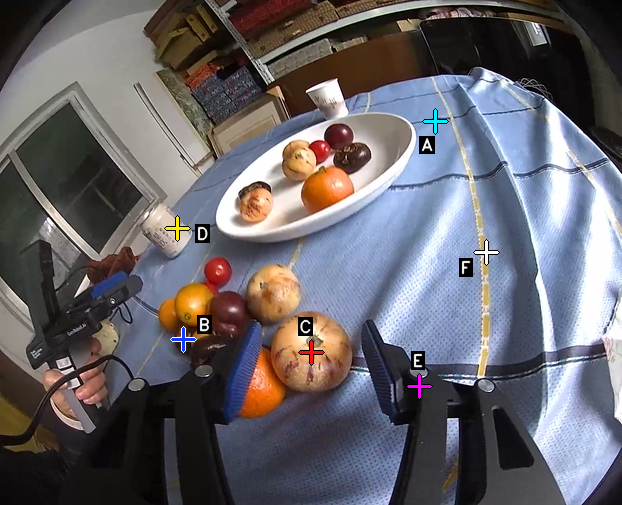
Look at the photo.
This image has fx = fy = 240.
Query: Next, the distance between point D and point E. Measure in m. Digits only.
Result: 0.400
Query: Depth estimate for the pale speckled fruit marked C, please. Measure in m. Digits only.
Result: 0.113
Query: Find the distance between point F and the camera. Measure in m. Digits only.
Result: 0.127
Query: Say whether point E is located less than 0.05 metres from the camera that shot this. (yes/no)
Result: no
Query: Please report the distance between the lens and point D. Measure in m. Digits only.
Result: 0.353
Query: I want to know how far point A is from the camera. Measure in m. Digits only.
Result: 0.261
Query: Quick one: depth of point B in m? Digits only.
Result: 0.189
